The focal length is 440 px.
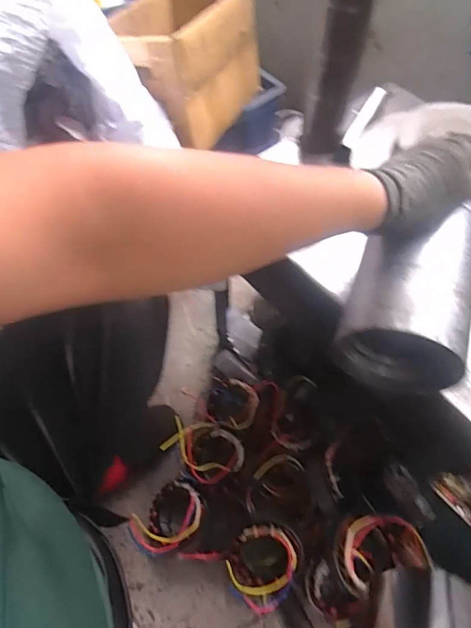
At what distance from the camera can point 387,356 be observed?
44.7 centimetres

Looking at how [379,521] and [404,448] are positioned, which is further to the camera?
[404,448]

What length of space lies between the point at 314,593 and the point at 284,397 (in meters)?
0.315

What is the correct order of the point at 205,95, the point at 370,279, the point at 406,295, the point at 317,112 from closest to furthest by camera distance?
1. the point at 406,295
2. the point at 370,279
3. the point at 317,112
4. the point at 205,95

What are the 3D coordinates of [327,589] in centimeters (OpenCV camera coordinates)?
(14.9, 44.5, 69.5)

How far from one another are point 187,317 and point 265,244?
0.673 metres

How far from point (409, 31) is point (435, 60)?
0.093 m

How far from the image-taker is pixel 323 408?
827mm

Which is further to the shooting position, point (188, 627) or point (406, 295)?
point (188, 627)

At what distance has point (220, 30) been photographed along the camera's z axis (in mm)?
771

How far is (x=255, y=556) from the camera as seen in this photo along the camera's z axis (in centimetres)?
69.7

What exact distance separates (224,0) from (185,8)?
14.0 cm

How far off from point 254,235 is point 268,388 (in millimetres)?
553

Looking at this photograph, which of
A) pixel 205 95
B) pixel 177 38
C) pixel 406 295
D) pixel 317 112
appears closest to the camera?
pixel 406 295

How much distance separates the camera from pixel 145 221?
26.3cm

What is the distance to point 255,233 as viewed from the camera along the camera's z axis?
0.322 meters

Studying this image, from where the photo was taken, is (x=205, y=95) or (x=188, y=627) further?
(x=205, y=95)

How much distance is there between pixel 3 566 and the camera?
28.5cm

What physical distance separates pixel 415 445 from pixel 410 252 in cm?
45.5

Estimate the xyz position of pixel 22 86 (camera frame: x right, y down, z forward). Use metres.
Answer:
(-0.277, -0.294, 0.585)

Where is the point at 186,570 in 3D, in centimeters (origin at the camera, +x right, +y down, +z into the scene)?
(-8.3, 44.1, 74.1)

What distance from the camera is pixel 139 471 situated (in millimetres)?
825

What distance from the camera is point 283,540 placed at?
0.658m
